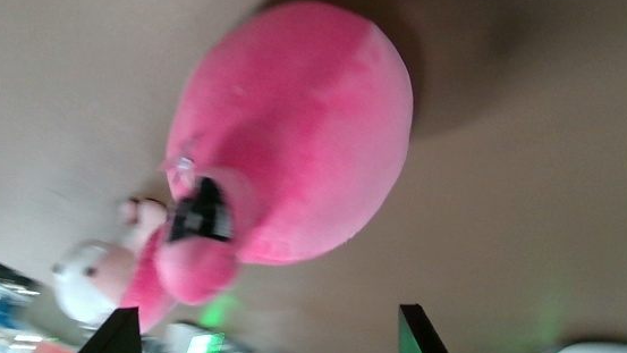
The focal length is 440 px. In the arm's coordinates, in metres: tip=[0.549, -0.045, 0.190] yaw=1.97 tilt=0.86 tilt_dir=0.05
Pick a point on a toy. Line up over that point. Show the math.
Toy: at (291, 134)
Spot straight below the gripper: (353, 113)
Offset right in the image ≈ -0.024 m
Offset up in the image ≈ 0.000 m
Image right, in the arm's axes = (cos(yaw), sin(yaw)) = (cos(1.97), sin(1.97)) = (-0.389, 0.921)
Image up, in the arm's axes = (-sin(yaw), cos(yaw)) = (-0.921, -0.389)
Move = offset right · image right + offset up · image up = -0.024 · (-0.389, 0.921) + 0.000 · (-0.921, -0.389) = (0.009, -0.022) m
New position = tip + move = (0.549, -0.045) + (0.009, -0.022) = (0.558, -0.067) m
Distance to move = √(0.009² + (-0.022)²) = 0.024 m
Lined up before moving (within 0.02 m)? 0.024 ≥ 0.02, so no
